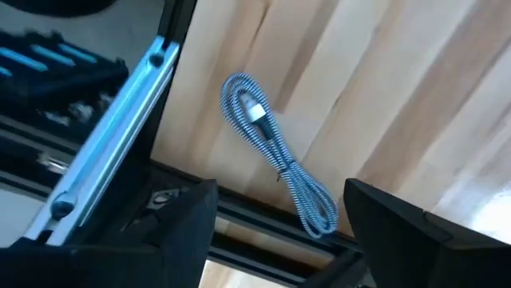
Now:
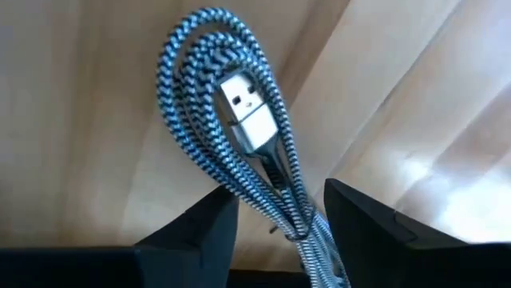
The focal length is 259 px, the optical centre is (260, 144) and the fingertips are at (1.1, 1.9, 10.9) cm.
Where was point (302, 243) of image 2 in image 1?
[284, 174]
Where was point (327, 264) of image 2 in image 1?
[310, 201]
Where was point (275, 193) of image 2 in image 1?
[266, 142]
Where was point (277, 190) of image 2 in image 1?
[267, 141]
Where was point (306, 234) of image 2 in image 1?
[285, 168]
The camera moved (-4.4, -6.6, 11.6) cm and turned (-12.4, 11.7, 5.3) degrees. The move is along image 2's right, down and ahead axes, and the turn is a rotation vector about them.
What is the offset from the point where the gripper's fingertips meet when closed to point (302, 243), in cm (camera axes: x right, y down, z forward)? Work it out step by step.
Match in image 1: (284, 174)
Lens distortion: small
With the camera's turn undone = (284, 174) rotated by (12.4, -11.7, -5.3) degrees = (231, 118)
Disparity in y = 118 - 243 = -125 px
Pixels from centre = 118 - 144 = -26 px
Depth = (focal length * move down - pixels from centre * move ahead) / disparity = (259 * (-6.6) - (-26) * 11.6) / (-125) = (-1709.4 - (-301.6)) / (-125) = -1407.8 / (-125) = 11.3 cm
Right of the camera = (x - centre x) * depth / focal length = (302 - 260) * 11.3 / 259 = 1.8 cm
Down from the camera = (y - centre y) * depth / focal length = (243 - 144) * 11.3 / 259 = 4.3 cm
Offset = (right, down, depth) - fingertips = (1.8, 4.3, 11.3) - (1.1, 1.9, 10.9) = (0.7, 2.4, 0.4) cm
Is that point where the fingertips would close? no
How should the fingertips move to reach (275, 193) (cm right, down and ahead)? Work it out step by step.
Match in image 1: (266, 142)
Lens distortion: small
With the camera's turn undone = (266, 142) rotated by (12.4, -11.7, -5.3) degrees = (209, 86)
Disparity in y = 86 - 193 = -107 px
Pixels from centre = 86 - 144 = -58 px
Depth = (focal length * move down - pixels from centre * move ahead) / disparity = (259 * (-6.6) - (-58) * 11.6) / (-107) = (-1709.4 - (-672.8)) / (-107) = -1036.6 / (-107) = 9.7 cm
Right of the camera = (x - centre x) * depth / focal length = (275 - 260) * 9.7 / 259 = 0.6 cm
Down from the camera = (y - centre y) * depth / focal length = (193 - 144) * 9.7 / 259 = 1.8 cm
Offset = (right, down, depth) - fingertips = (0.6, 1.8, 9.7) - (1.1, 1.9, 10.9) = (-0.5, -0.1, -1.2) cm
Is that point where the fingertips would close? yes
